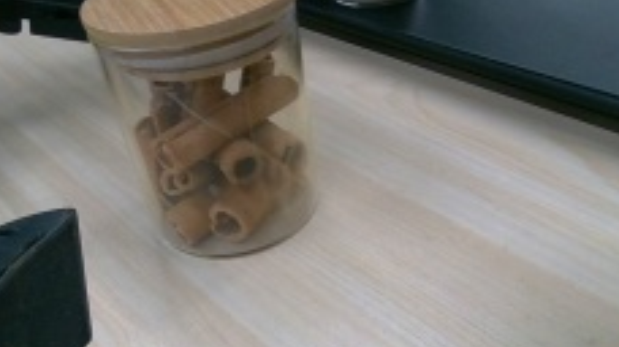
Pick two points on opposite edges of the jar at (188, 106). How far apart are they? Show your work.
True span ≈ 5.7 cm
Opposite edges: (123, 111), (300, 99)
Span in pixels = √((300 − 123)² + (111 − 99)²) = 177 px
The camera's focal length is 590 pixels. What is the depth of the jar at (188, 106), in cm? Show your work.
Depth = focal length × true span ÷ span in pixels = 590 × 5.7 ÷ 177 = 19.0 cm
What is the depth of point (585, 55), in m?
0.262
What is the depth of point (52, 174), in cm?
25.8
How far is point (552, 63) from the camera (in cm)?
25.9
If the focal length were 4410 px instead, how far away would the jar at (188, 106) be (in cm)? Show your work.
Depth = focal length × true span ÷ span in pixels = 4410 × 5.7 ÷ 177 = 142.0 cm
